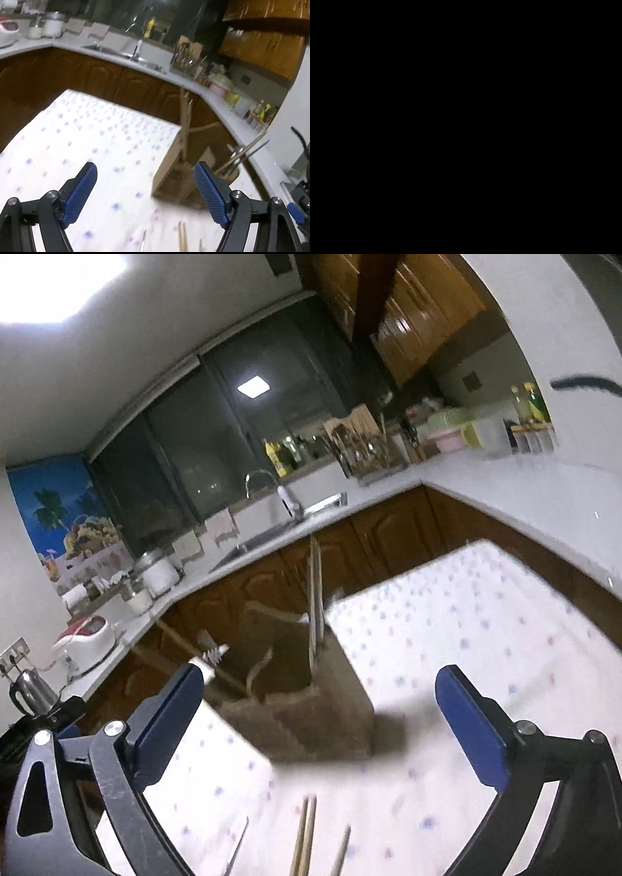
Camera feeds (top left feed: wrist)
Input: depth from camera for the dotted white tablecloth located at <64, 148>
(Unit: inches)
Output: 12.3
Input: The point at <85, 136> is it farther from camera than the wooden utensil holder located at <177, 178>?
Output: Yep.
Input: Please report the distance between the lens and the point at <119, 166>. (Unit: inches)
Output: 13.6
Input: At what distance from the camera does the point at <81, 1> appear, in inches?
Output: 52.2
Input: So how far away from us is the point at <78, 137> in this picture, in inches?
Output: 14.3
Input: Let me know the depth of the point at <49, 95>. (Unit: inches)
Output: 48.9
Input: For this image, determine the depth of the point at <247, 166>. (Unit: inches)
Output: 24.0
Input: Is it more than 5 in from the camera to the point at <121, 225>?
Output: Yep.
